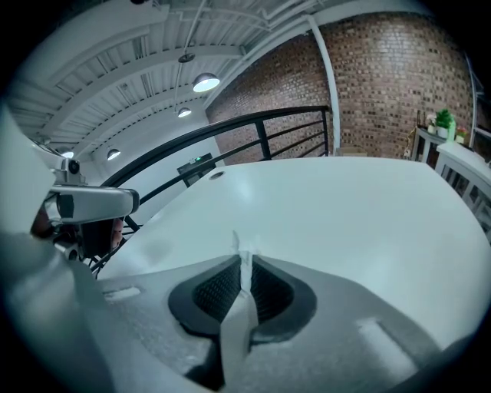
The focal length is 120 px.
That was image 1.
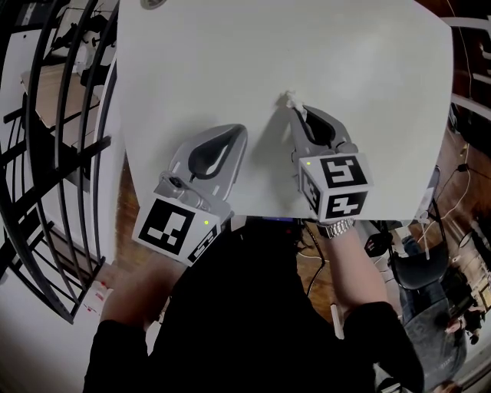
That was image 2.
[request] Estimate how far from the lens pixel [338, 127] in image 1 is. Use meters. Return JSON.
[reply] {"answer_m": 1.36}
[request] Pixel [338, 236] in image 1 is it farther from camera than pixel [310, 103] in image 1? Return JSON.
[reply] {"answer": false}
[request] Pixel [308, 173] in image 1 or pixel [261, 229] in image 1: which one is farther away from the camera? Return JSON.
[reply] {"answer": "pixel [308, 173] in image 1"}
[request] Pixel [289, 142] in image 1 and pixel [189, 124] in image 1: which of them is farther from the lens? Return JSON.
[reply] {"answer": "pixel [189, 124] in image 1"}
